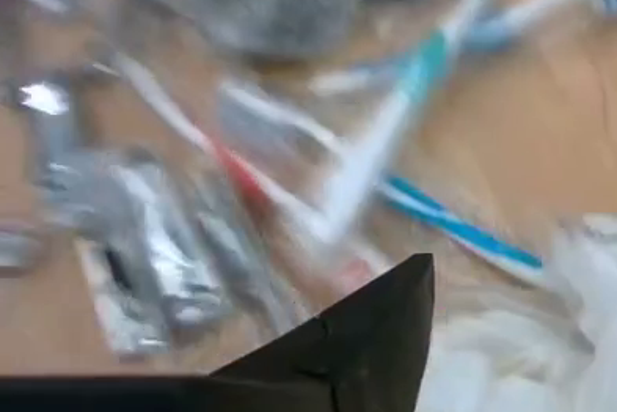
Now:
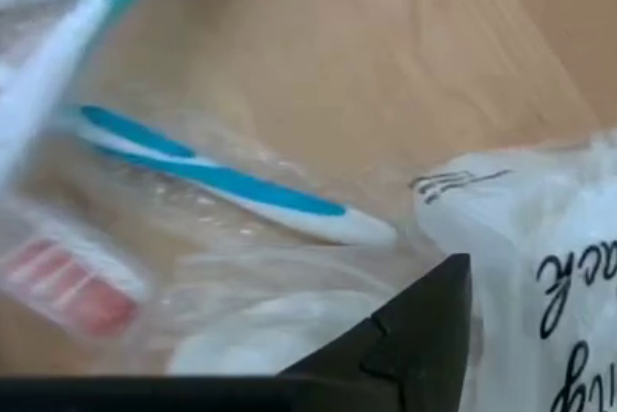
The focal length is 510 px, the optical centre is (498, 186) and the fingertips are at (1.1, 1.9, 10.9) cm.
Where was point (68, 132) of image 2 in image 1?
[379, 191]
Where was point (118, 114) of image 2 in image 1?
[402, 177]
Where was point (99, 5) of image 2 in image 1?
[405, 99]
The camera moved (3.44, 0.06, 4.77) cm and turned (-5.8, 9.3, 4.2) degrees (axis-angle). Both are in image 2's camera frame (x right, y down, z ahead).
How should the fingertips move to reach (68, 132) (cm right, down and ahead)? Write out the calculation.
In image 1: (379, 191)
Lens distortion: small
Without the rotation = (379, 191) rotated by (5.8, -9.3, -4.2) degrees = (286, 150)
Shift in x = 286 - 68 = 218 px
Pixels from centre = 286 - 498 = -212 px
Depth = (focal length × move right - pixels from centre × move ahead) / shift = (510 × 3.44 - (-212) × 4.77) / 218 = (1754.4 - (-1011.24)) / 218 = 2765.64 / 218 = 12.7 cm
Right of the camera = (x - centre x) × depth / focal length = (68 - 498) × 12.7 / 510 = -10.7 cm
Down from the camera = (y - centre y) × depth / focal length = (132 - 186) × 12.7 / 510 = -1.3 cm
Offset = (right, down, depth) - fingertips = (-10.7, -1.3, 12.7) - (1.1, 1.9, 10.9) = (-11.8, -3.2, 1.8) cm
Would the fingertips close on that exact spot? no
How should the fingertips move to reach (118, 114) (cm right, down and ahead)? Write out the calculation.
In image 1: (402, 177)
Lens distortion: small
Without the rotation = (402, 177) rotated by (5.8, -9.3, -4.2) degrees = (309, 134)
Shift in x = 309 - 118 = 191 px
Pixels from centre = 309 - 498 = -189 px
Depth = (focal length × move right - pixels from centre × move ahead) / shift = (510 × 3.44 - (-189) × 4.77) / 191 = (1754.4 - (-901.53)) / 191 = 2655.93 / 191 = 13.9 cm
Right of the camera = (x - centre x) × depth / focal length = (118 - 498) × 13.9 / 510 = -10.4 cm
Down from the camera = (y - centre y) × depth / focal length = (114 - 186) × 13.9 / 510 = -2.0 cm
Offset = (right, down, depth) - fingertips = (-10.4, -2.0, 13.9) - (1.1, 1.9, 10.9) = (-11.5, -3.9, 3.0) cm
Would the fingertips close on that exact spot? no
